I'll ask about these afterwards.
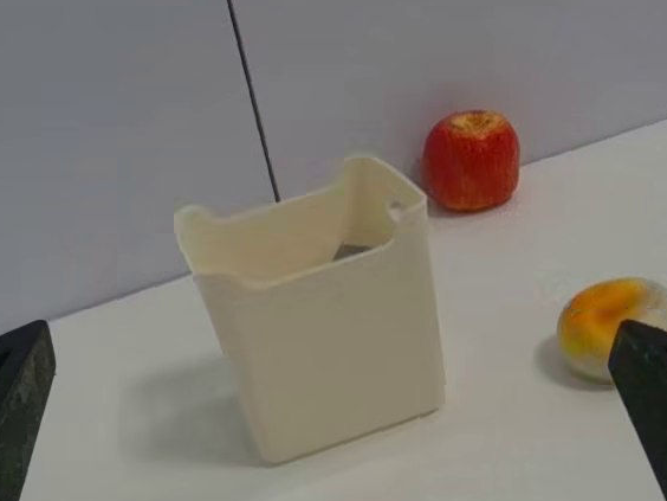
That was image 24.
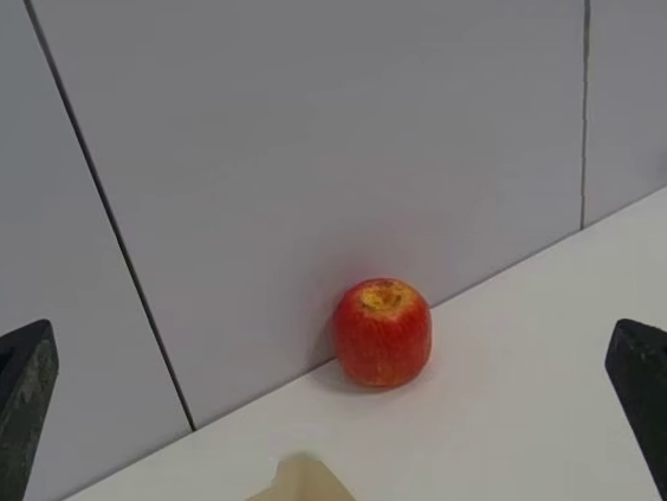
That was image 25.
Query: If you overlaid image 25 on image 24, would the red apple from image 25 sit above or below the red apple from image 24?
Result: below
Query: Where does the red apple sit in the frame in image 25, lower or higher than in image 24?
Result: lower
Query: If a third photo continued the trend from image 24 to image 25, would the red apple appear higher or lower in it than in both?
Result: lower
